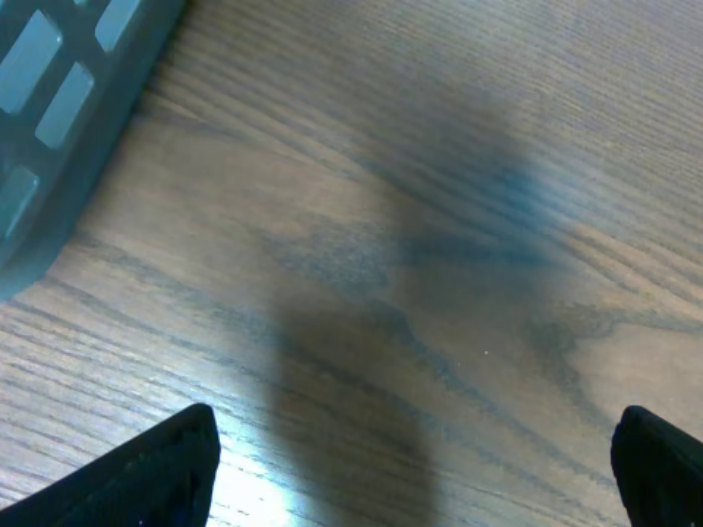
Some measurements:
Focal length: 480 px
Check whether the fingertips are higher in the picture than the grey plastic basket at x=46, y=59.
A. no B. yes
A
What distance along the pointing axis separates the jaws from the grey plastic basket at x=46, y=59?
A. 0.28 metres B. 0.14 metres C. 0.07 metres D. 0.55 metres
C
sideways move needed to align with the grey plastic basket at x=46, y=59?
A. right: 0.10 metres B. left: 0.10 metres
B
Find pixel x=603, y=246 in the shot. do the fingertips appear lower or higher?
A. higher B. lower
B
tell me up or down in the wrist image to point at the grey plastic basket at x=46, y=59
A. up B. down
A
